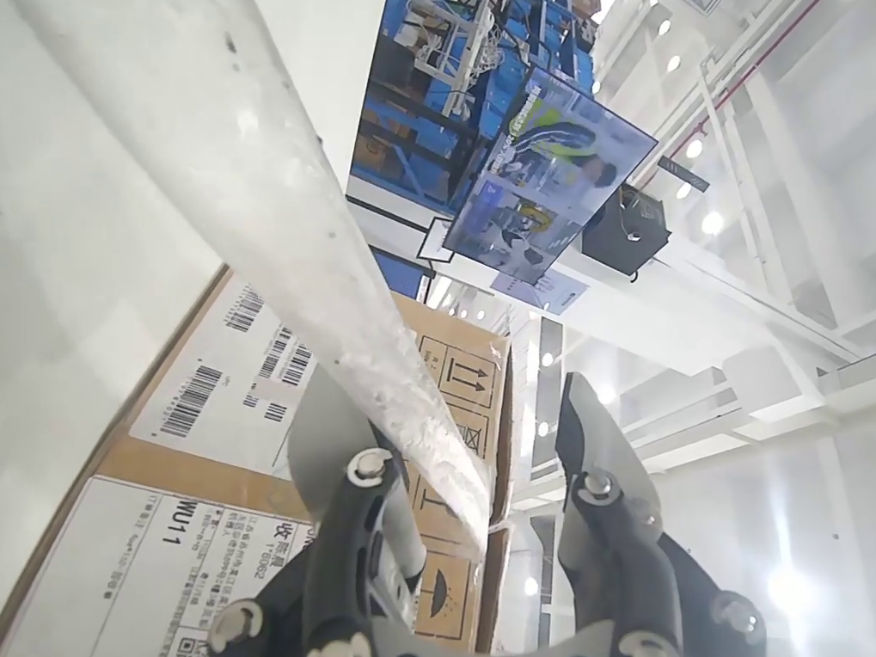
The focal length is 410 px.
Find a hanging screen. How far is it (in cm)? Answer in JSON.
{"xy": [553, 181], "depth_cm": 251.8}
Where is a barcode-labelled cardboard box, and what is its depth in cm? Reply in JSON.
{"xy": [185, 525], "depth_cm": 15.5}
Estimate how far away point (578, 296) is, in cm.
413.0
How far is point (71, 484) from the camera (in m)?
0.137
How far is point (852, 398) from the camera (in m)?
4.201
